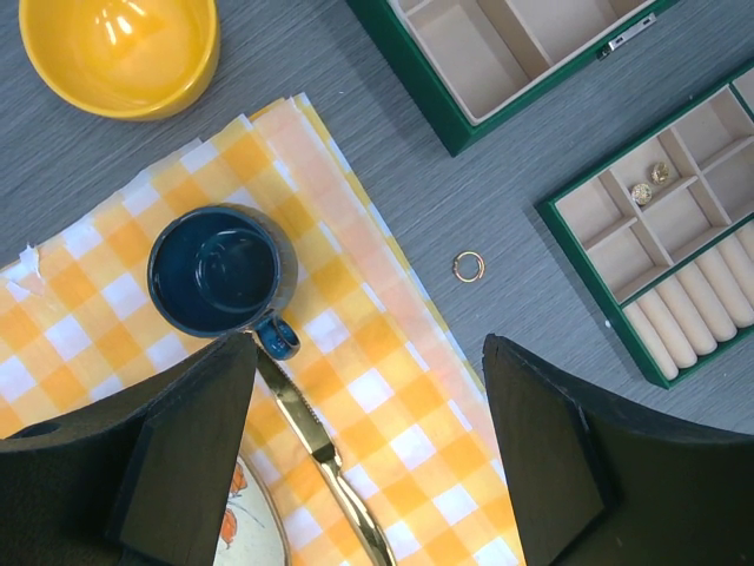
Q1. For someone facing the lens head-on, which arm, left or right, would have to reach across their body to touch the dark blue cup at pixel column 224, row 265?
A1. left

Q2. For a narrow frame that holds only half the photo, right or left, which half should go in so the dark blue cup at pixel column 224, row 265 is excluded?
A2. right

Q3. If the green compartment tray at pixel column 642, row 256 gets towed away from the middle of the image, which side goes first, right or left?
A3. right

